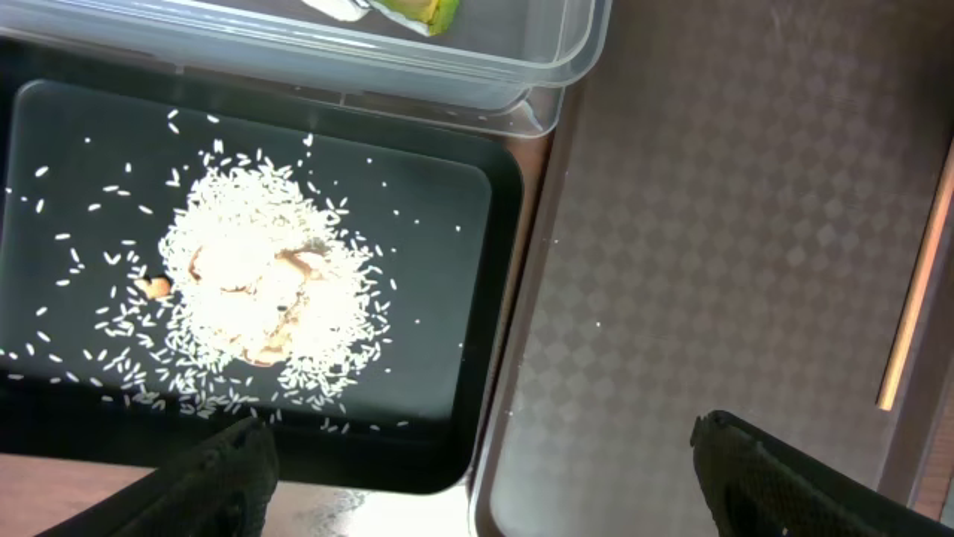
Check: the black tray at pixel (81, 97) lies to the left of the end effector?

Yes.

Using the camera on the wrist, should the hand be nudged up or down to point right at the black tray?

Up.

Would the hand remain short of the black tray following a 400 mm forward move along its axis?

No.

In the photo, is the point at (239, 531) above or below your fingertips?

Below.

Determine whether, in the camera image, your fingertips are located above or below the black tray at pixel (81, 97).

Below.

